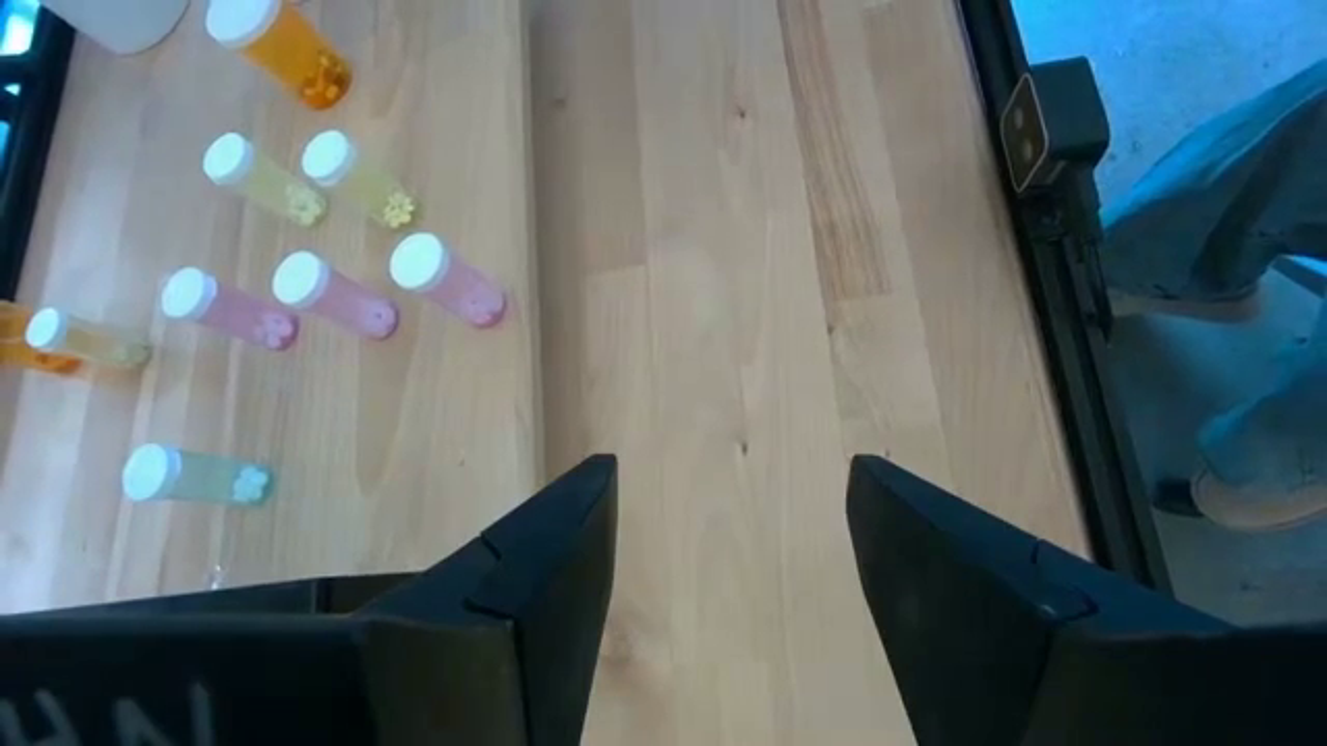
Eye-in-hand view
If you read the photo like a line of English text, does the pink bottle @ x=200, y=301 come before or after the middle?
Before

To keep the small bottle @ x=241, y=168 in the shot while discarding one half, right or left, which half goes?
Right

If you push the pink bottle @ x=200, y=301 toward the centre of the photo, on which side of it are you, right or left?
Left

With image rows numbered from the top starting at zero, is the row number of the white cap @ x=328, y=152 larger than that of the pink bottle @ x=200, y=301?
No

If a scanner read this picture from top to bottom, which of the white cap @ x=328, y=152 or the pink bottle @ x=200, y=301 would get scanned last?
The pink bottle

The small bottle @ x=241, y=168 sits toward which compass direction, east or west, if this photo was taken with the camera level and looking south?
East

